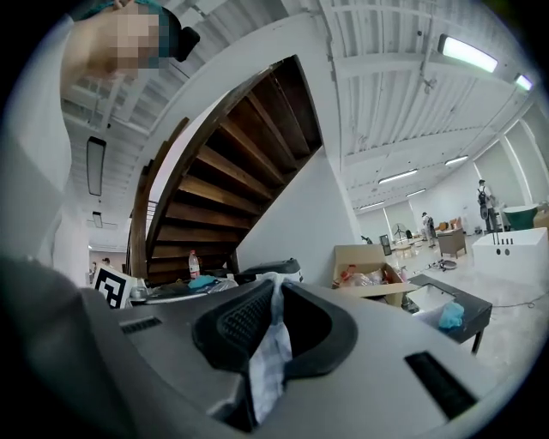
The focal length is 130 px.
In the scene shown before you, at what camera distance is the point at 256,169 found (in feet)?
4.28

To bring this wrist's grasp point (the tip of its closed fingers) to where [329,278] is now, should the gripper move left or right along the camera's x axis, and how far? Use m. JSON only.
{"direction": "right", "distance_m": 0.639}

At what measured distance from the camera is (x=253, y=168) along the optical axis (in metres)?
1.28

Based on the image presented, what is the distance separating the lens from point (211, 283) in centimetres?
68.0

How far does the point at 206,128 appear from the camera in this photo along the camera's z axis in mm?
699

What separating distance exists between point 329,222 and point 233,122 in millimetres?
1460

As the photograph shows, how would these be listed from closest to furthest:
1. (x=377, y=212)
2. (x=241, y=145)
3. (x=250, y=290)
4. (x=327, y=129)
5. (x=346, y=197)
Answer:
(x=250, y=290) < (x=241, y=145) < (x=327, y=129) < (x=346, y=197) < (x=377, y=212)

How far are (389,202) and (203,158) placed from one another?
19.483 ft

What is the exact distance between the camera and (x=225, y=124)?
29.90 inches

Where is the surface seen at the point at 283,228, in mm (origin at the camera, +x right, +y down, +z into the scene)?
(78, 141, 1740)

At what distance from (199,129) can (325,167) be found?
1.52m

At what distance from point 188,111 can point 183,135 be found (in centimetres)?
21.7

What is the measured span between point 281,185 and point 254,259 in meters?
1.14

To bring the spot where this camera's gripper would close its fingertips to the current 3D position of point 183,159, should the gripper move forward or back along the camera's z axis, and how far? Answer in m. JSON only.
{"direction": "forward", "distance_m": 0.657}

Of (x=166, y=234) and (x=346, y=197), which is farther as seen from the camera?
(x=346, y=197)

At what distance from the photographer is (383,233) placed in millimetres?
4392

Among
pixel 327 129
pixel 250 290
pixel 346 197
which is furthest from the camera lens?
pixel 346 197

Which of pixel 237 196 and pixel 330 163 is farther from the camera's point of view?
pixel 330 163

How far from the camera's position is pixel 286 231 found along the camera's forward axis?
1720 millimetres

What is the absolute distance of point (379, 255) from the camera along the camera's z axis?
1.16 m

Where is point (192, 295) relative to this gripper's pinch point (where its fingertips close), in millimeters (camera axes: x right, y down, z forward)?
(-430, 344, 431)

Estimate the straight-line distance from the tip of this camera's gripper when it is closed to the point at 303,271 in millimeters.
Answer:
1622

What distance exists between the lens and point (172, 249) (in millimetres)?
1186

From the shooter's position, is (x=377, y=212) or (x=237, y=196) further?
(x=377, y=212)

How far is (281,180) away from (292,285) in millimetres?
1653

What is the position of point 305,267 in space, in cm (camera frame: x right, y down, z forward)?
(35.5, 62.2, 156.5)

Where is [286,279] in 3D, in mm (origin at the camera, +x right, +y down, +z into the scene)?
(7, 53, 105)
